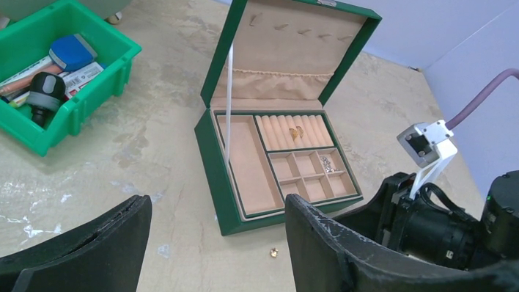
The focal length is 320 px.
How much left-right adjustment before the fingers are lined up with the box located at (15, 46) in centimetres?
25.4 left
Could you estimate how far the box located at (15, 46) is from the camera in centimetres?
37.4
